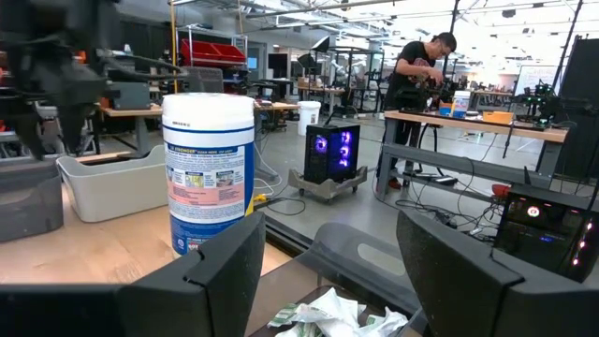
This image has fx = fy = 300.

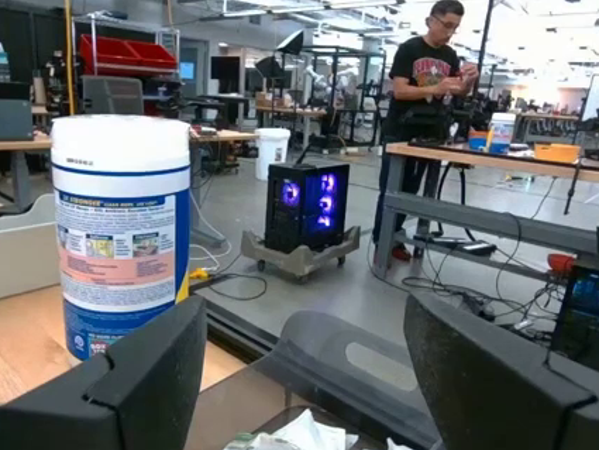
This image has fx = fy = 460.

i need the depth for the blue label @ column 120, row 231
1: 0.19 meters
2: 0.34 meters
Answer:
2
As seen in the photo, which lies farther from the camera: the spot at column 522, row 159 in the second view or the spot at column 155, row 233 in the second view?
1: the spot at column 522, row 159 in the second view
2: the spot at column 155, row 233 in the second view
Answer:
1
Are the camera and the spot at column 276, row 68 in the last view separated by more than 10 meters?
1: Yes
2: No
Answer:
2
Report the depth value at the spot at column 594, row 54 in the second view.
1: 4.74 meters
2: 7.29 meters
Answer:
1
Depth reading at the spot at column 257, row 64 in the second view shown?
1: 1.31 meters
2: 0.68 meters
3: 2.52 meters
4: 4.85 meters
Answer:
4
